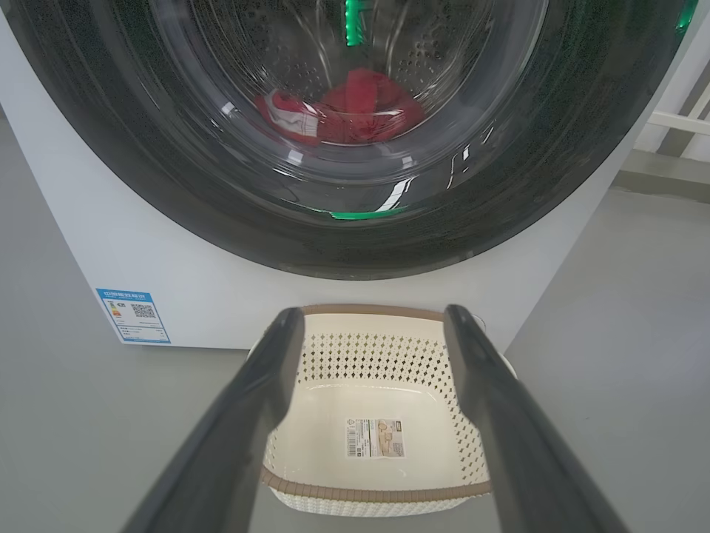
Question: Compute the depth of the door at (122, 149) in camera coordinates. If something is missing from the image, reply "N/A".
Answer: 0.309 m

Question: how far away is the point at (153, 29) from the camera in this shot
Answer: 0.284 m

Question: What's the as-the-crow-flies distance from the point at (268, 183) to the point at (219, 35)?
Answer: 0.144 m

